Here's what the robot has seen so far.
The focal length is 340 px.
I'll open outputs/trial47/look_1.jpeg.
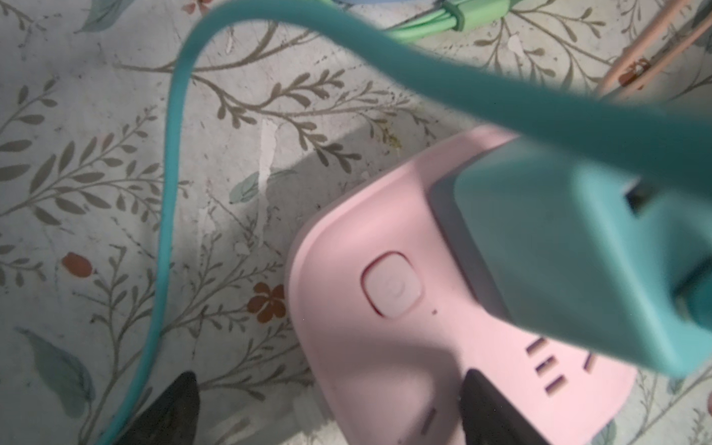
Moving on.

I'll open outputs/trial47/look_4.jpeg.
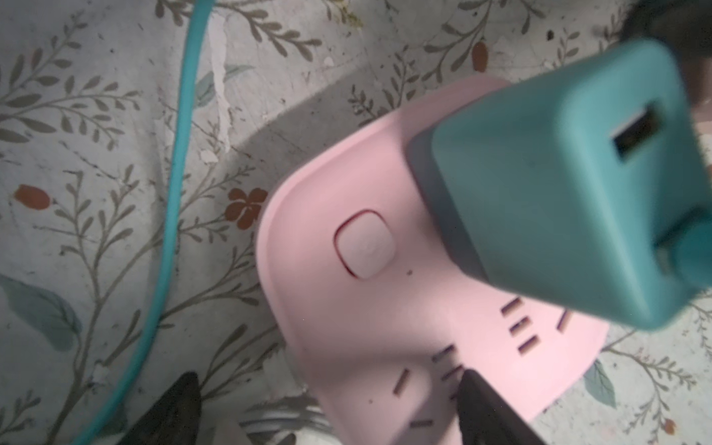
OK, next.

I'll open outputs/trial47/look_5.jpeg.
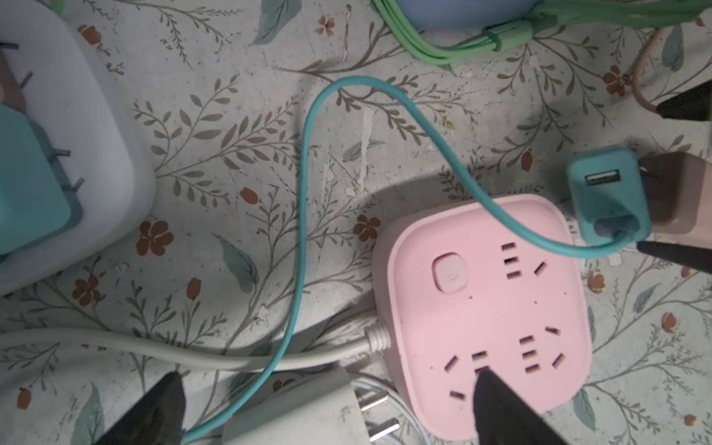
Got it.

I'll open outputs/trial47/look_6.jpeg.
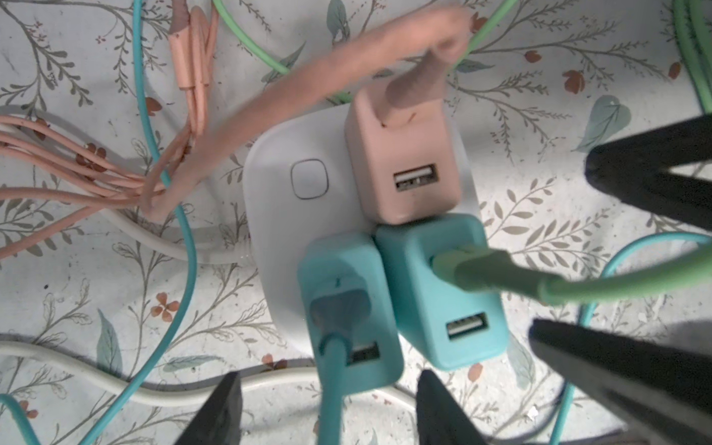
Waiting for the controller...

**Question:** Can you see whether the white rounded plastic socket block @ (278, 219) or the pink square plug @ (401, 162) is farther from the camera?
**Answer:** The white rounded plastic socket block.

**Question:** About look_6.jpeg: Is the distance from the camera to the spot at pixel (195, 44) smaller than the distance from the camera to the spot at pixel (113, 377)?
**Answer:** Yes.

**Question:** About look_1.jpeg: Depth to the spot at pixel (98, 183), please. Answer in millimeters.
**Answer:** About 105 millimeters.

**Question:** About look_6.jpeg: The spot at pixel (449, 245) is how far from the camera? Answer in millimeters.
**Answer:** About 101 millimeters.

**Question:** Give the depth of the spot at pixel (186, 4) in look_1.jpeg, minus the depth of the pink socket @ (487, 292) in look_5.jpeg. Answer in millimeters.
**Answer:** -55 millimeters.

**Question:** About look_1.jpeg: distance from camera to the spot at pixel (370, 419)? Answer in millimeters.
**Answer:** About 97 millimeters.

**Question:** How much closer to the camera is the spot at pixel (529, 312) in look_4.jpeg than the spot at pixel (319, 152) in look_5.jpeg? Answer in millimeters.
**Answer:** 65 millimeters.

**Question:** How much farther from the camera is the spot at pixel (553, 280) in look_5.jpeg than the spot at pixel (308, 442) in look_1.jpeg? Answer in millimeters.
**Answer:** 51 millimeters.

